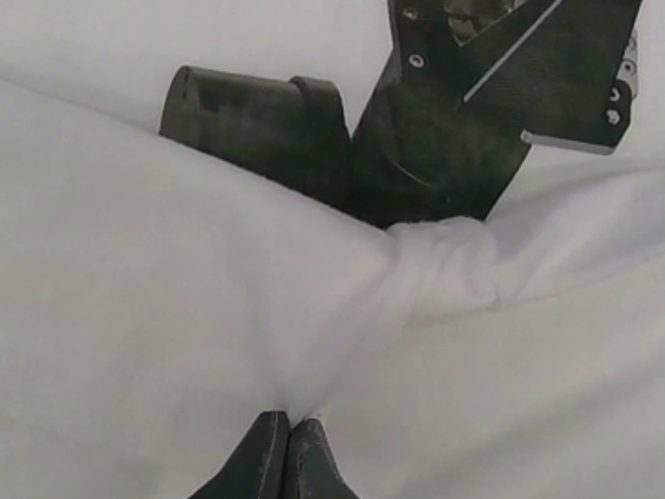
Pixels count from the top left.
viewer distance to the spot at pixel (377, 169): 0.160 m.
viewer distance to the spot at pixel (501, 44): 0.157 m.
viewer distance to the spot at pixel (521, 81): 0.159 m.
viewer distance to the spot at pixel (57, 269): 0.153 m.
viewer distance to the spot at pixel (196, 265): 0.152 m.
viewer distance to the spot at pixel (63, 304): 0.155 m.
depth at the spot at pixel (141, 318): 0.155 m.
